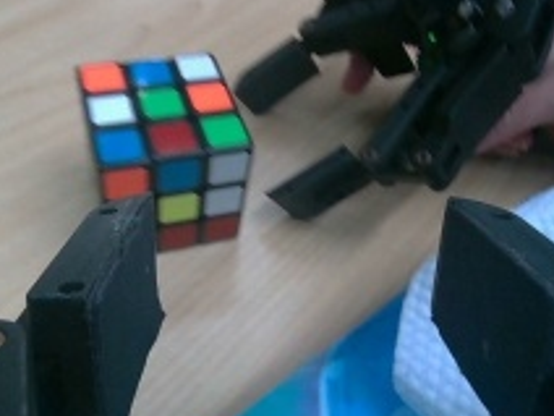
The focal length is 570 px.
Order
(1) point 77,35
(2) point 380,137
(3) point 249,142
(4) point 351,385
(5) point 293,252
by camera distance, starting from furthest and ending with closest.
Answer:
(1) point 77,35, (5) point 293,252, (2) point 380,137, (3) point 249,142, (4) point 351,385

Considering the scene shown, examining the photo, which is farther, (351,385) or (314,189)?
(314,189)

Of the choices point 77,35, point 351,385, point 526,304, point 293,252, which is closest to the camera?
point 526,304

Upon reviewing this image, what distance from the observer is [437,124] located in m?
0.21

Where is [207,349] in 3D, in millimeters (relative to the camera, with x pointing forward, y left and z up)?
(212, 26, -53)

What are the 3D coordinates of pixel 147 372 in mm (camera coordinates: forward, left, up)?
(203, 47, -60)

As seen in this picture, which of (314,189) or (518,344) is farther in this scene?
(314,189)

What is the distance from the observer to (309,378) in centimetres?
14.9

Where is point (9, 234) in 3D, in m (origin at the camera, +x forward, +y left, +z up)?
(0.230, 0.112, -0.011)

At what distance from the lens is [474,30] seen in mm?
216

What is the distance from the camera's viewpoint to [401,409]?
5.57 inches

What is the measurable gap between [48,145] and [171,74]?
0.08 m

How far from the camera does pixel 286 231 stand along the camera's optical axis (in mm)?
253

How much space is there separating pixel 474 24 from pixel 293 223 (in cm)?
10.8

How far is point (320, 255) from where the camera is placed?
0.813ft

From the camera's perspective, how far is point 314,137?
29.4 cm

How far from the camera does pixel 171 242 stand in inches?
9.07

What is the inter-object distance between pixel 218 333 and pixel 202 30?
0.648ft

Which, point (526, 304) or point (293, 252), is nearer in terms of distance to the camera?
point (526, 304)

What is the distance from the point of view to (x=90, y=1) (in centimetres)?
34.1

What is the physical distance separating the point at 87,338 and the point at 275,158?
0.21m

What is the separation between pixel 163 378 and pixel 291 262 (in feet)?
0.24

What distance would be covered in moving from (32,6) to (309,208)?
0.710 feet
